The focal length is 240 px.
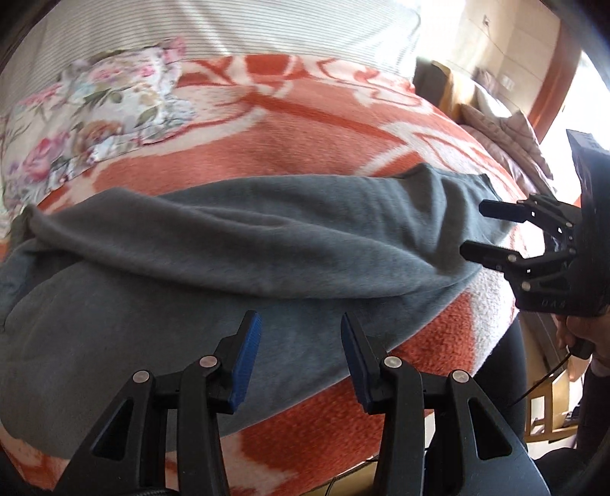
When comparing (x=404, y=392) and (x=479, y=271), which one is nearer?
(x=404, y=392)

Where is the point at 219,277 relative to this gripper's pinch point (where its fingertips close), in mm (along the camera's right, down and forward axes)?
(-60, -19, 35)

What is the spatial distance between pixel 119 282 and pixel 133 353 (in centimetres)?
6.2

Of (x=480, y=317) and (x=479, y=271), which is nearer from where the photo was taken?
(x=480, y=317)

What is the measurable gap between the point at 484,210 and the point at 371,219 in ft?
0.41

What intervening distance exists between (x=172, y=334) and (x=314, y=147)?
29.2cm

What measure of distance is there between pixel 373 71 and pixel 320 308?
75.6 centimetres

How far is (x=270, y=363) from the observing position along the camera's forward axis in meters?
0.18

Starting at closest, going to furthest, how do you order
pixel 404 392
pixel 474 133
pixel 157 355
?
1. pixel 404 392
2. pixel 157 355
3. pixel 474 133

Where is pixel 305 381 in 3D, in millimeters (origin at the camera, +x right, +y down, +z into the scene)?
(4, 103, 174)

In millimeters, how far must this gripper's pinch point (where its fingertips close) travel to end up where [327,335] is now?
74

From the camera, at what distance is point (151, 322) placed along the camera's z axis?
0.542 ft

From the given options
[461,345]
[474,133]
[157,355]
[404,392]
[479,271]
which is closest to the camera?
[404,392]

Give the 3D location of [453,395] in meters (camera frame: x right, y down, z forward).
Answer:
(0.051, 0.047, 0.056)

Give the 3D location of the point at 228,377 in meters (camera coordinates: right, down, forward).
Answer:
(-0.025, 0.042, 0.071)

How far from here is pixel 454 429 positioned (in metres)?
0.04

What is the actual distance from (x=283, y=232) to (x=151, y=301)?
5.06 inches

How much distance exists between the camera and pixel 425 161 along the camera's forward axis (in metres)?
0.36

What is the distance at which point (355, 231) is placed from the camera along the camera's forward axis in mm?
220

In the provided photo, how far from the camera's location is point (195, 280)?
16.2 cm

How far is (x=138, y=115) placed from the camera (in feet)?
0.84

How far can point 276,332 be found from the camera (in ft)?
0.62

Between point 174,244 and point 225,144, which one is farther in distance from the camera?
point 225,144

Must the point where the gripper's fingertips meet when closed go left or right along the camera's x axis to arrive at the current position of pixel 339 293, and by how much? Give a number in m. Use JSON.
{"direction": "right", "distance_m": 0.030}

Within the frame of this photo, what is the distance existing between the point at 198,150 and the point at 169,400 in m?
0.31

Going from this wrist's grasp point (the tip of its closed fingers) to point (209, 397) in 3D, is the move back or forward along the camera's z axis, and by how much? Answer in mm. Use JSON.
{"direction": "back", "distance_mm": 68}

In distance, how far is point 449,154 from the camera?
0.39 metres
